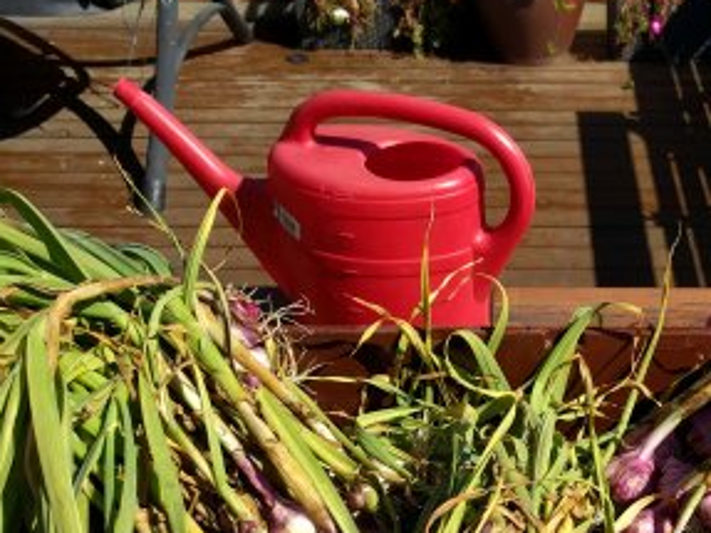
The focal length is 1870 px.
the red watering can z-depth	2.08 m
